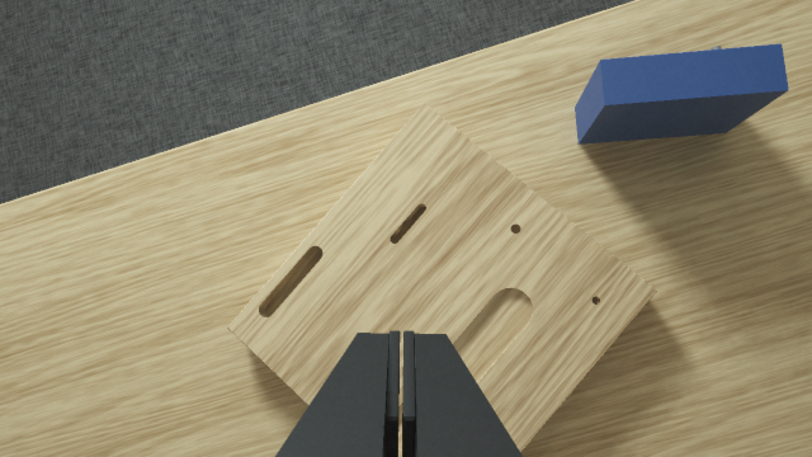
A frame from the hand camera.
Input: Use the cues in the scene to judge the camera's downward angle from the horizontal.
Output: Around 80 degrees.
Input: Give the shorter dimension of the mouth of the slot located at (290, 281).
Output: Around 1 centimetre.
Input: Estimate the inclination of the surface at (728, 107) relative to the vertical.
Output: Around 0 degrees.
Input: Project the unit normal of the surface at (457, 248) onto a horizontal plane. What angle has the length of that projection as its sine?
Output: Around 0 degrees.
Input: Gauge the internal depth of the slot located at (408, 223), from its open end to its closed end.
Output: Around 1 centimetre.
